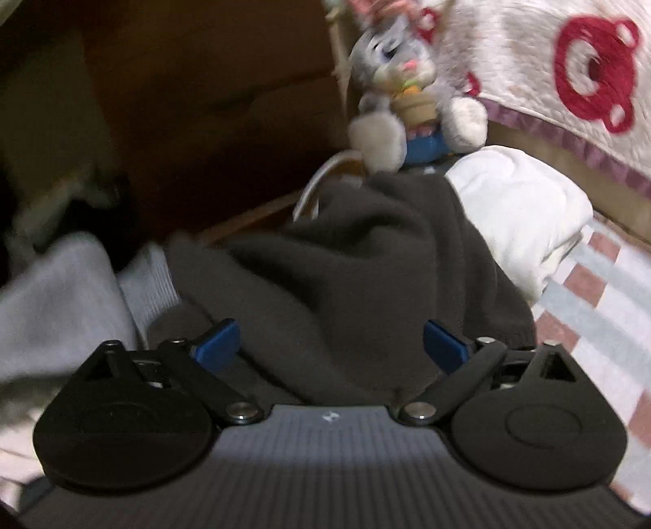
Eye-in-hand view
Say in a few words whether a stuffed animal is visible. Yes, one is visible.
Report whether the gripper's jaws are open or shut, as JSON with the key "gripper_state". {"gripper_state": "open"}
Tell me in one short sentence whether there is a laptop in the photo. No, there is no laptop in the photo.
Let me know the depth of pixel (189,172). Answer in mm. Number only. 422
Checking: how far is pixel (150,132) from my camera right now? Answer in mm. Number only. 360
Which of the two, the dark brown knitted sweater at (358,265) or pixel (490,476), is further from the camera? dark brown knitted sweater at (358,265)
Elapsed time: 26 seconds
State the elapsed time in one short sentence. The elapsed time is 26 seconds.
